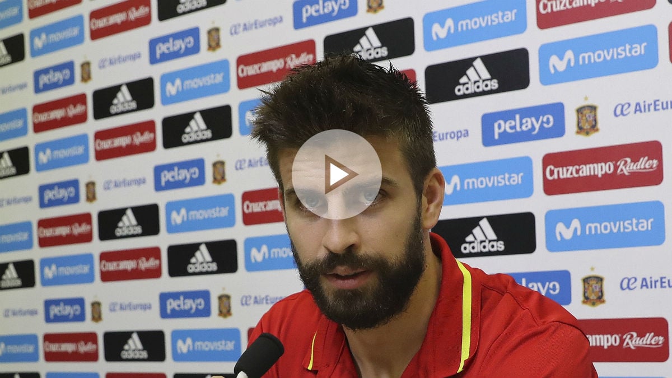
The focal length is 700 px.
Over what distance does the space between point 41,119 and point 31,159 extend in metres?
0.17

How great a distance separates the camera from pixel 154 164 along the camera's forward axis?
2.44m

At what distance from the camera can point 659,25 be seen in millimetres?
1579

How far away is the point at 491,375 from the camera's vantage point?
1045 mm

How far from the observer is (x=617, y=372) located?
1618 mm

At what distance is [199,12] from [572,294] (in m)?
1.50

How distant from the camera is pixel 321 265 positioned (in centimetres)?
107

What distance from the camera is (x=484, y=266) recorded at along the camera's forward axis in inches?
70.9

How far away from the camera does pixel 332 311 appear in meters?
1.09

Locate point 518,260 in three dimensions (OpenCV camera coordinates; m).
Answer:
(0.46, 0.18, 1.74)

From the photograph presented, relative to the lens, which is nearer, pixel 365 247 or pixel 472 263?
pixel 365 247

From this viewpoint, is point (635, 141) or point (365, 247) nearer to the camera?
point (365, 247)

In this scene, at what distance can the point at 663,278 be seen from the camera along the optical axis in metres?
1.55

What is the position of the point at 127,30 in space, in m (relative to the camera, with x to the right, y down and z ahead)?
(-0.76, -0.58, 2.54)

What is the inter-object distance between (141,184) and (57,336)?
74 cm

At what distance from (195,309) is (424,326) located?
1297mm

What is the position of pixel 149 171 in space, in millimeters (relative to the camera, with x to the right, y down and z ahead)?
(-652, -61, 2451)

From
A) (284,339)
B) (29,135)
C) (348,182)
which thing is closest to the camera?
(348,182)

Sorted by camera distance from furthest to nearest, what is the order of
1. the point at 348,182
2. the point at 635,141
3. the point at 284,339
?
the point at 635,141, the point at 284,339, the point at 348,182

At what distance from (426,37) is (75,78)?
147 cm

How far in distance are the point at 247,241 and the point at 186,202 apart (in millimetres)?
288

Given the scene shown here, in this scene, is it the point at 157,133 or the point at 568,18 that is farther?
the point at 157,133

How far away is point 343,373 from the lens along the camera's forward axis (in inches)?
47.1
